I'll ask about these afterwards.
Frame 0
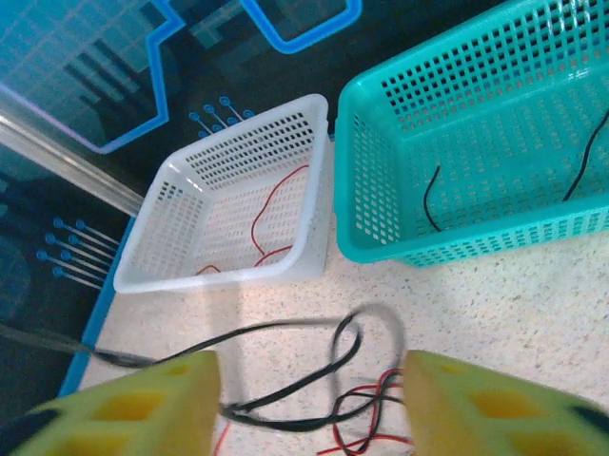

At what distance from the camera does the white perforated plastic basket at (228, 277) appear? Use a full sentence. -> From the viewpoint of this photo, the white perforated plastic basket at (228, 277) is 41.4cm away.
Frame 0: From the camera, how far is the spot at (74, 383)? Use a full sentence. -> The camera sees the spot at (74, 383) at a depth of 68.9cm.
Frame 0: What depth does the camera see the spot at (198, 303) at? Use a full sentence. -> Seen from the camera, the spot at (198, 303) lies at a depth of 58.7cm.
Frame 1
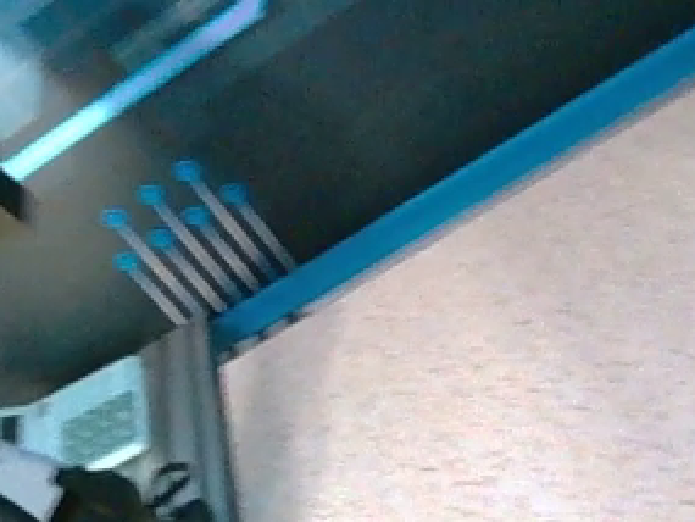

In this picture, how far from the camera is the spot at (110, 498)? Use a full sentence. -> The range from the camera to the spot at (110, 498) is 51.5cm.
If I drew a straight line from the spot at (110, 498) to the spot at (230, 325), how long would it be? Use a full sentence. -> The spot at (110, 498) and the spot at (230, 325) are 31.8cm apart.
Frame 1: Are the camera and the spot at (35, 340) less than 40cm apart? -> No.
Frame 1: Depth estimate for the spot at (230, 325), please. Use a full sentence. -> Relative to the camera, the spot at (230, 325) sits at a depth of 82.3cm.
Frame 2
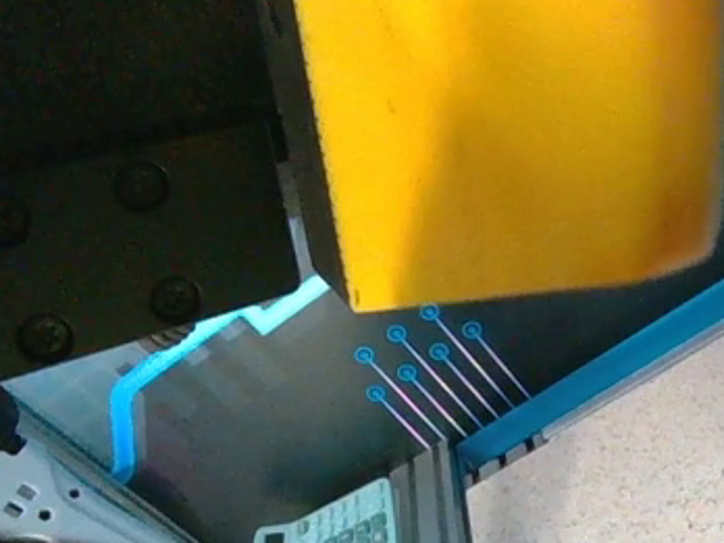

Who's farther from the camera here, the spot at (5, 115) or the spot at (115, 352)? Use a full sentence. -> As for the spot at (5, 115) and the spot at (115, 352), the farther away is the spot at (115, 352).
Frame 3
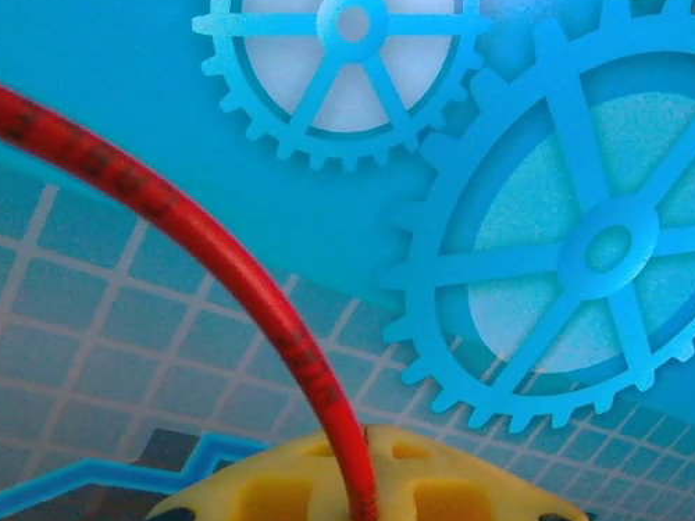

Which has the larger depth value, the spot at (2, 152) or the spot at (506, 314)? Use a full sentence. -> Of the pair the spot at (2, 152) and the spot at (506, 314), the one farther out is the spot at (506, 314).
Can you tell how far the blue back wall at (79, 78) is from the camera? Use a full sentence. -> In this image, the depth of the blue back wall at (79, 78) is roughly 20.2cm.
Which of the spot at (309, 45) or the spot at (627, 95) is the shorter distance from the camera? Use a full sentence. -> In the depth comparison of the spot at (309, 45) and the spot at (627, 95), the closer one is the spot at (309, 45).
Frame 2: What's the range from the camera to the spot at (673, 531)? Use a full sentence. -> The spot at (673, 531) is at a depth of 51.8cm.
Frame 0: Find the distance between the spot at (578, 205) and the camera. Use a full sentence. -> The picture puts the spot at (578, 205) at a depth of 25.1cm.
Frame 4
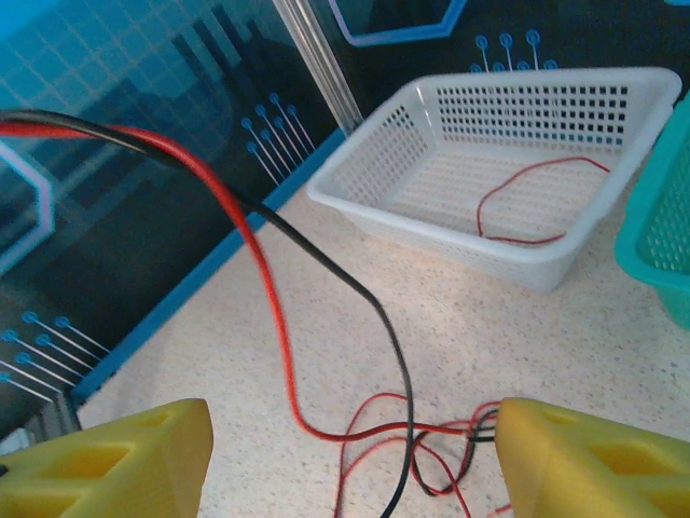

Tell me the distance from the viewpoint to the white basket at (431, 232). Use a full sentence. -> The white basket at (431, 232) lies at roughly 39.8cm from the camera.
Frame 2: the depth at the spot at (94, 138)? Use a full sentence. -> The spot at (94, 138) is at a depth of 9.8cm.
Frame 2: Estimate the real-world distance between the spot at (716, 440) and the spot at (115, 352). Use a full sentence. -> The direct distance between the spot at (716, 440) and the spot at (115, 352) works out to 51.7cm.
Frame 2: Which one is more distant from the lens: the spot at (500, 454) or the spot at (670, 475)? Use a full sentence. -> Seen from the camera, of the spot at (500, 454) and the spot at (670, 475) the further one is the spot at (500, 454).
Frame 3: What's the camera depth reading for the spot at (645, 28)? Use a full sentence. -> The distance from the camera to the spot at (645, 28) comes out to 25.6cm.
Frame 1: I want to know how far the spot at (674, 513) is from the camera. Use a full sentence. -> The scene depth at the spot at (674, 513) is 48.6cm.
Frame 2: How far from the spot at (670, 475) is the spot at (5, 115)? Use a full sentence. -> Measured in 3D, the distance from the spot at (5, 115) to the spot at (670, 475) is 55.6cm.
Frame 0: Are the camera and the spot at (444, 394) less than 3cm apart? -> No.
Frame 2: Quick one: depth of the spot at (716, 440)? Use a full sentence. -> The scene depth at the spot at (716, 440) is 55.2cm.
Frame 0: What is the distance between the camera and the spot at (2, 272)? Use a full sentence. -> From the lens, the spot at (2, 272) is about 66.0cm away.
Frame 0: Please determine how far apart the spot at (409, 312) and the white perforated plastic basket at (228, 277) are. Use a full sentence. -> The vector from the spot at (409, 312) to the white perforated plastic basket at (228, 277) has a length of 19.9cm.
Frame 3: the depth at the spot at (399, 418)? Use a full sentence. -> Measured from the camera, the spot at (399, 418) is 33.9cm away.
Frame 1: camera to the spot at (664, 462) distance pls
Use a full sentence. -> As far as I can tell, the spot at (664, 462) is 51.0cm from the camera.
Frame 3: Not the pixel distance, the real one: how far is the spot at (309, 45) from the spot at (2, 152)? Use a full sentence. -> The direct distance between the spot at (309, 45) and the spot at (2, 152) works out to 12.6cm.
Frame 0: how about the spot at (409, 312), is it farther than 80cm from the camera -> No.
